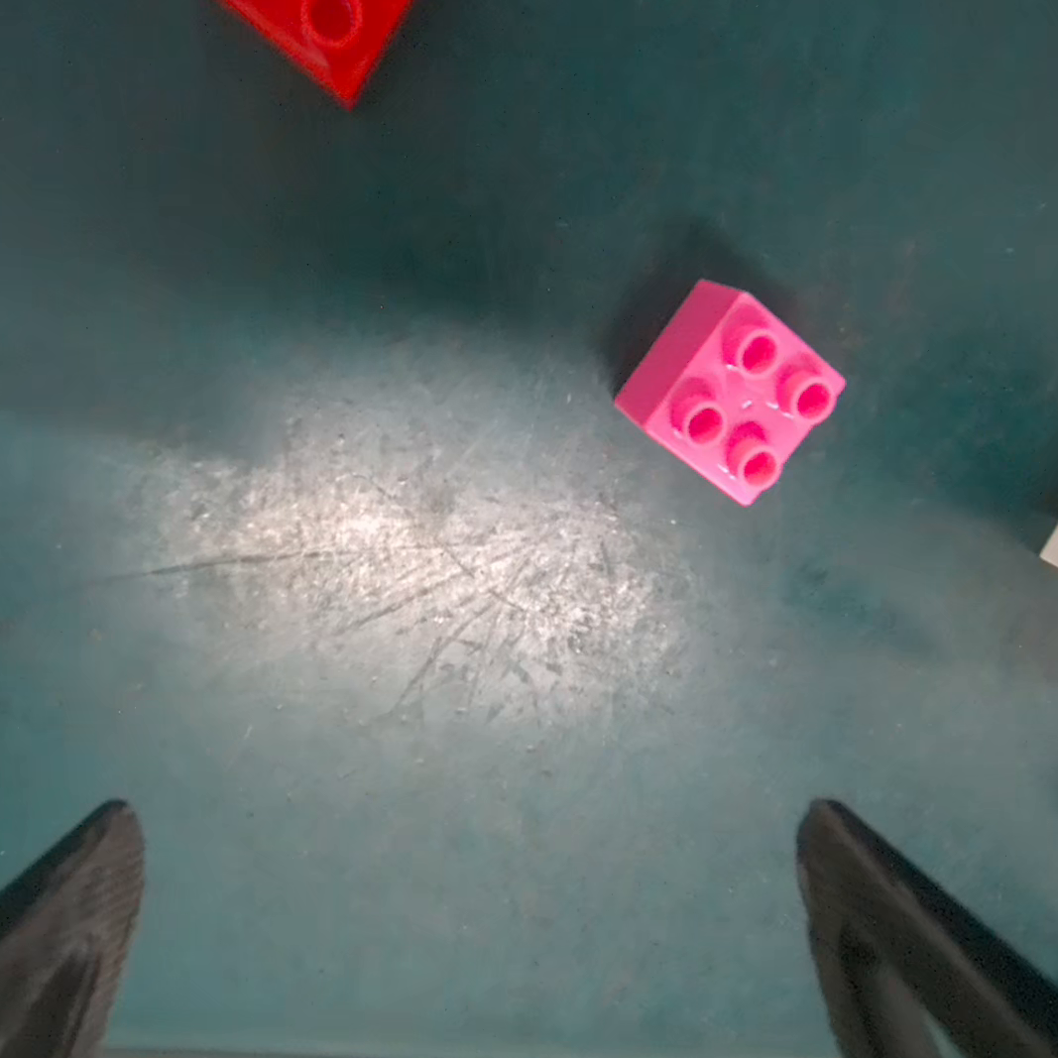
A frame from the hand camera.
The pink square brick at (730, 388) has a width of 0.036 meters.
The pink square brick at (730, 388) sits 0.133 meters from the camera.
